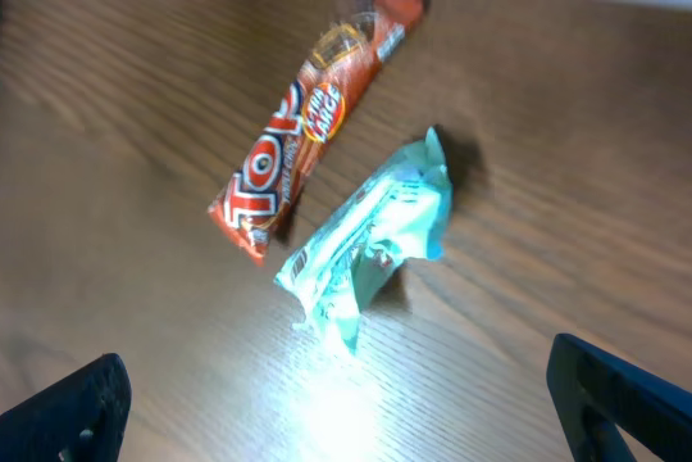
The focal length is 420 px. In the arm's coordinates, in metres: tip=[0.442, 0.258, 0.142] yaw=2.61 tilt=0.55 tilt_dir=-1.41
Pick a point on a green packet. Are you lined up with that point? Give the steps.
Green packet: at (383, 230)
Spot straight below the gripper: (425, 288)
Error right in the image ≈ -0.012 m
Error up in the image ≈ 0.034 m
Image right, in the arm's axes = (cos(yaw), sin(yaw)) = (cos(2.61), sin(2.61)) = (-0.862, 0.507)
Image up, in the arm's axes = (-sin(yaw), cos(yaw)) = (-0.507, -0.862)
Move = error right · image right + error up · image up = -0.012 · (-0.862, 0.507) + 0.034 · (-0.507, -0.862) = (-0.007, -0.035) m
Target = tip + move = (0.442, 0.258) + (-0.007, -0.035) = (0.435, 0.223) m
Length of the move = √((-0.007)² + (-0.035)²) = 0.036 m
Lined up (within 0.02 m)? 0.036 ≥ 0.02, so no
